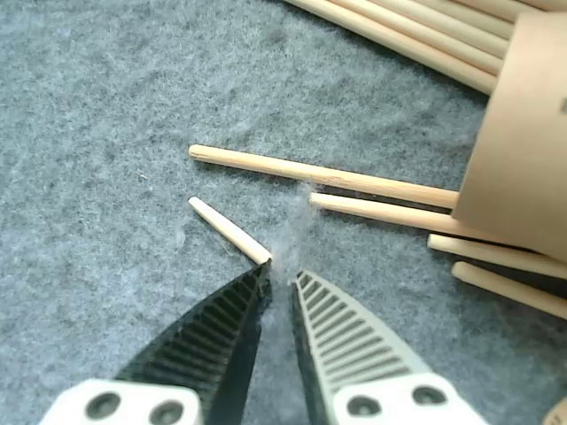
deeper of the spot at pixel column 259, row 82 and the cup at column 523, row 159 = the spot at pixel column 259, row 82
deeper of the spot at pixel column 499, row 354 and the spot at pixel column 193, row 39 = the spot at pixel column 193, row 39
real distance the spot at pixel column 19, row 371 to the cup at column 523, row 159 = 185 mm
